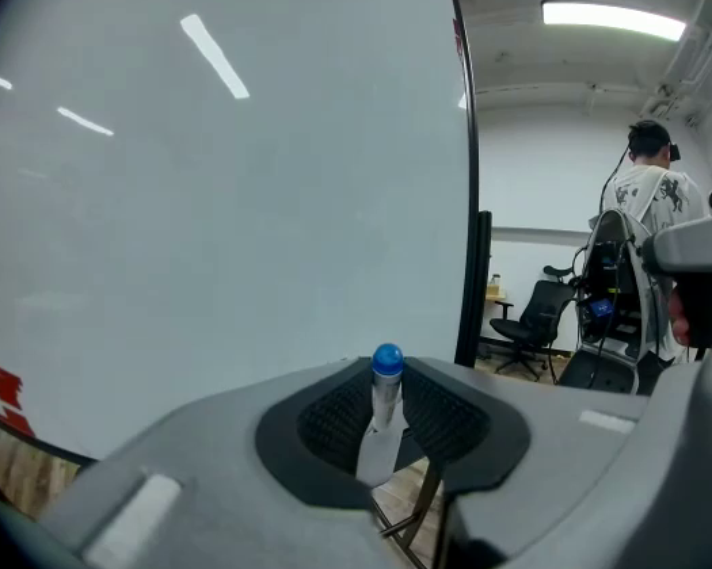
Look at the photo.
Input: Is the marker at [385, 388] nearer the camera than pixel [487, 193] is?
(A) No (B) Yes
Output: (B) Yes
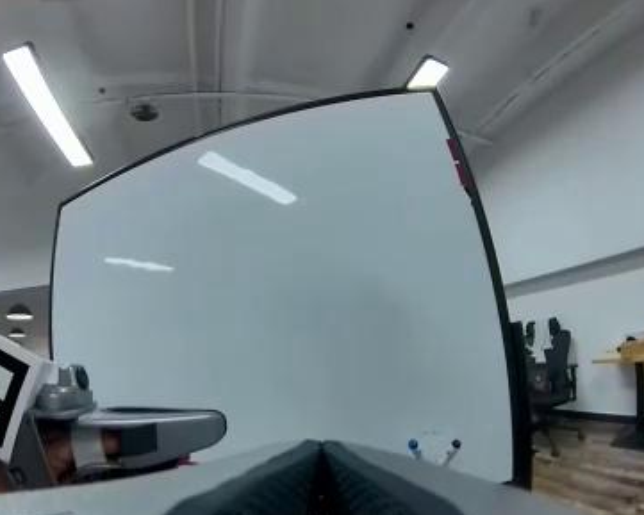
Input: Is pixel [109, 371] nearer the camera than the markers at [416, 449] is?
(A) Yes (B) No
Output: (B) No
